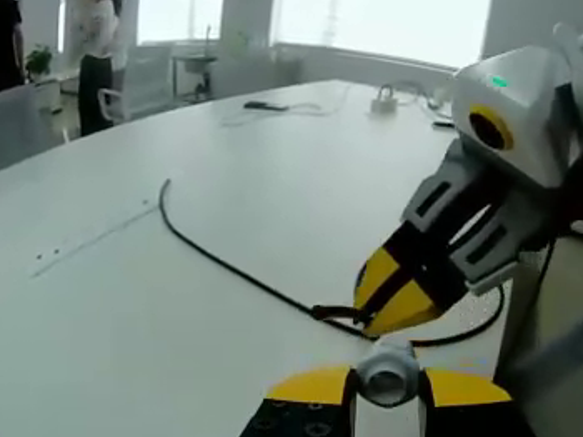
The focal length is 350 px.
Query: Camera-to-point at 189,84 range? Roughly is fine.
Result: Roughly 125 in.
Query: Is the gap between the camera and the point at 580,371 smaller than 20 in?
Result: Yes.
Query: Find the distance between the gland @ 387,377 and the camera. Roughly is fine.
Result: Roughly 4 in.
Query: What depth would a depth sensor at the camera report for the point at 202,349? Roughly is fine.
Result: Roughly 14 in.
Query: Distance of the point at 250,329 from the lens? Roughly is fine.
Result: Roughly 15 in.
Query: distance from camera to the point at 367,281? Roughly is fine.
Result: Roughly 8 in.
Query: How far off is the point at 388,144 from whoever took this picture? Roughly is fine.
Result: Roughly 39 in.
